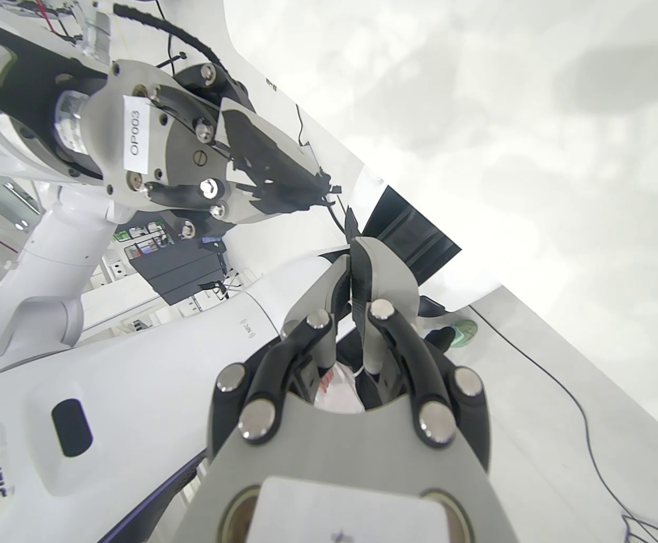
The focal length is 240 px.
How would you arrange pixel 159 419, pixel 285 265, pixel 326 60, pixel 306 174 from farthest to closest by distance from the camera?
pixel 285 265
pixel 159 419
pixel 326 60
pixel 306 174

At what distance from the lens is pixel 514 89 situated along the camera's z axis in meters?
0.194

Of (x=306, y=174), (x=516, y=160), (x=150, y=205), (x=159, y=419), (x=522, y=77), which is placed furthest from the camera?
(x=159, y=419)

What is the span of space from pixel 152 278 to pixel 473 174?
17.441ft

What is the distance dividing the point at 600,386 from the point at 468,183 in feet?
3.873

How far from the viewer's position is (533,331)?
0.947m

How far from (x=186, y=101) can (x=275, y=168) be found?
0.170 feet

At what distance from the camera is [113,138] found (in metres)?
0.125

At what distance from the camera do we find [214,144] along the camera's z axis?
3.97 inches

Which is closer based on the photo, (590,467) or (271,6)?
(271,6)

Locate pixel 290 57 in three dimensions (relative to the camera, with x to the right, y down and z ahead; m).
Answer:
(-0.065, -0.375, 0.389)

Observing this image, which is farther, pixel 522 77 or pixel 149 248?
pixel 149 248

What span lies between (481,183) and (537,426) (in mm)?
1537

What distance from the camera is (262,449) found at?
60mm

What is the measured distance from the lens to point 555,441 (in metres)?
1.117

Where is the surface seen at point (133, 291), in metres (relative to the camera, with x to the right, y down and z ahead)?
(-3.865, 0.366, 5.152)

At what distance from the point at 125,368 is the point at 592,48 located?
63.3 cm

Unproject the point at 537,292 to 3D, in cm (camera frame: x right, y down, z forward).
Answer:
(25.2, 2.4, 26.3)

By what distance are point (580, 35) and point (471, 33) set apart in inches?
3.46

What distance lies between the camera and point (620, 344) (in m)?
0.225

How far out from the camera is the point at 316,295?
0.101 meters

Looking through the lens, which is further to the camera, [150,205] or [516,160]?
[516,160]

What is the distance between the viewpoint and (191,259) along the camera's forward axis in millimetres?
4597
